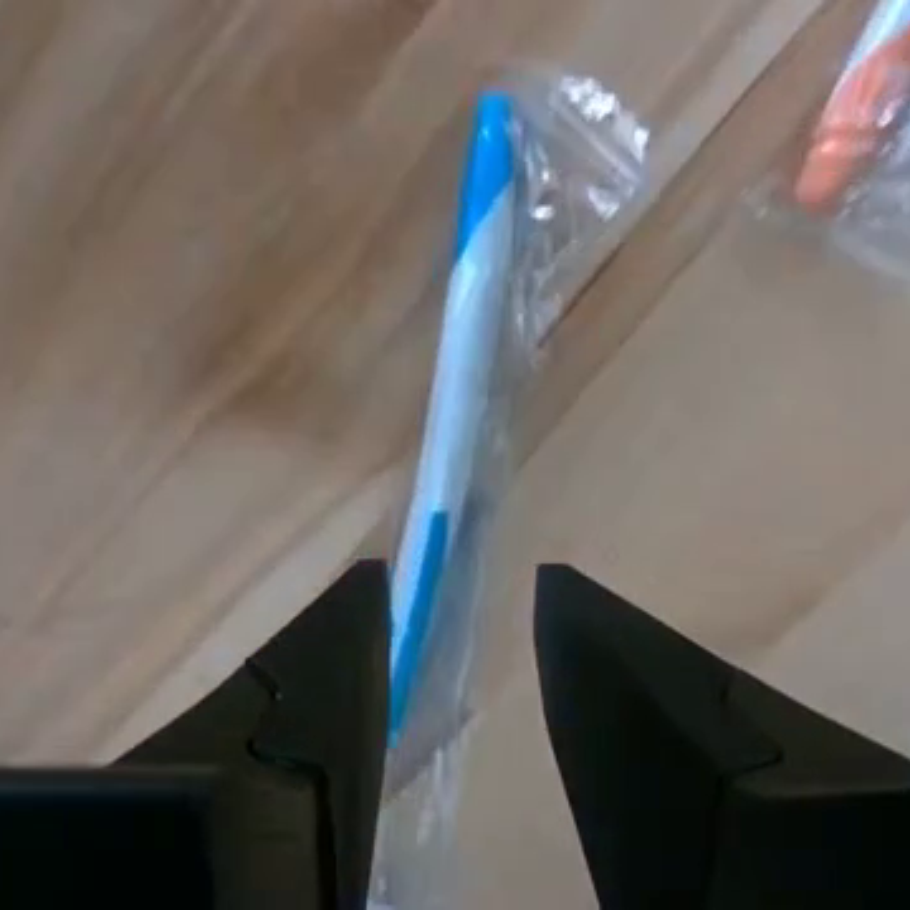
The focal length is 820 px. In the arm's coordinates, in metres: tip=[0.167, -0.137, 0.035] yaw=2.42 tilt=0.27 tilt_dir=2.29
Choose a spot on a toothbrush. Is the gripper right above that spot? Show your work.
Toothbrush: pixel (446, 481)
Spot straight below the gripper: (379, 487)
Error right in the image: about 0.009 m
Error up in the image: about 0.005 m
Image right, in the arm's axes = (cos(yaw), sin(yaw)) = (cos(2.42), sin(2.42)) = (-0.751, 0.661)
Image up, in the arm's axes = (-sin(yaw), cos(yaw)) = (-0.661, -0.751)
Move = error right * image right + error up * image up = 0.009 * (-0.751, 0.661) + 0.005 * (-0.661, -0.751) = (-0.010, 0.002) m
Target = tip + move = (0.167, -0.137) + (-0.010, 0.002) = (0.157, -0.135) m
Length of the move = sqrt((-0.010)^2 + 0.002^2) = 0.010 m
Lined up (within 0.02 m)? 0.010 < 0.02, so yes
